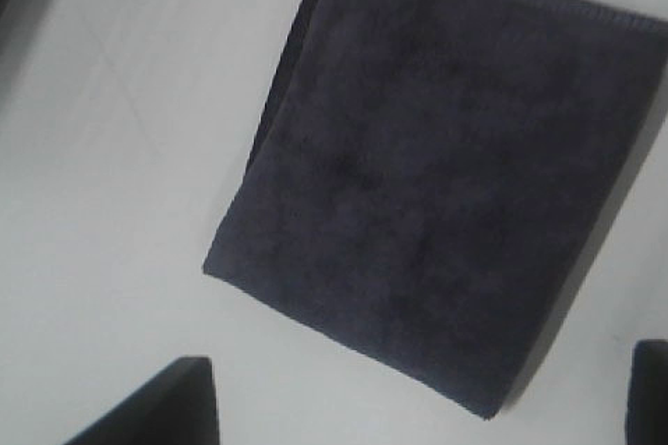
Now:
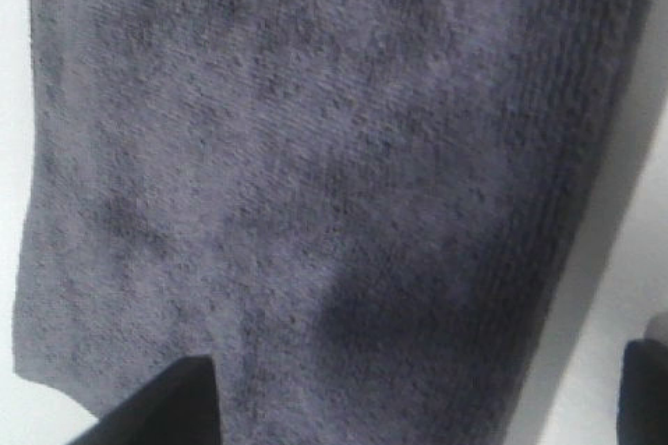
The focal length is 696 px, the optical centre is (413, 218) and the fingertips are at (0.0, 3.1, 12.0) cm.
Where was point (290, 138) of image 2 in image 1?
[477, 129]
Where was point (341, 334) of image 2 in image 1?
[490, 223]
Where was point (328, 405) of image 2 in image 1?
[474, 262]
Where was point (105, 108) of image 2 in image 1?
[353, 105]
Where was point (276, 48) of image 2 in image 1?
[477, 88]
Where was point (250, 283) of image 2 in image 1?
[433, 202]
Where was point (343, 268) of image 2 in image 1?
[498, 191]
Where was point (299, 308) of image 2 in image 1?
[464, 213]
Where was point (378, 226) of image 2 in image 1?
[522, 172]
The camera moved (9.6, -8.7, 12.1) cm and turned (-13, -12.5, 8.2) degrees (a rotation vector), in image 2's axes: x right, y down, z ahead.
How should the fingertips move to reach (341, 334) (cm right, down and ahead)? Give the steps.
In image 1: (490, 223)
Lens distortion: small
Without the rotation = (490, 223) rotated by (13, 12.5, -8.2) degrees = (643, 35)
Parallax in x = 643 - 341 = 302 px
Pixels from centre = 643 - 413 = 230 px
Depth = (focal length * move right - pixels from centre * move ahead) / parallax = (696 * 9.6 - 230 * 12.1) / 302 = (6681.6 - 2783) / 302 = 3898.6 / 302 = 12.9 cm
Right of the camera = (x - centre x) * depth / focal length = (341 - 413) * 12.9 / 696 = -1.3 cm
Down from the camera = (y - centre y) * depth / focal length = (334 - 218) * 12.9 / 696 = 2.1 cm
Offset = (right, down, depth) - fingertips = (-1.3, 2.1, 12.9) - (0.0, 3.1, 12.0) = (-1.3, -1.0, 0.9) cm
Between the fingers? maybe
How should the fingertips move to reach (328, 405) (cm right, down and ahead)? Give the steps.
In image 1: (474, 262)
Lens distortion: small
Without the rotation = (474, 262) rotated by (13, 12.5, -8.2) degrees = (629, 80)
Parallax in y = 80 - 405 = -325 px
Pixels from centre = 80 - 218 = -138 px
Depth = (focal length * move down - pixels from centre * move ahead) / parallax = (696 * (-8.7) - (-138) * 12.1) / (-325) = (-6055.2 - (-1669.8)) / (-325) = -4385.4 / (-325) = 13.5 cm
Right of the camera = (x - centre x) * depth / focal length = (328 - 413) * 13.5 / 696 = -1.6 cm
Down from the camera = (y - centre y) * depth / focal length = (405 - 218) * 13.5 / 696 = 3.6 cm
Offset = (right, down, depth) - fingertips = (-1.6, 3.6, 13.5) - (0.0, 3.1, 12.0) = (-1.6, 0.5, 1.5) cm
Between the fingers? maybe
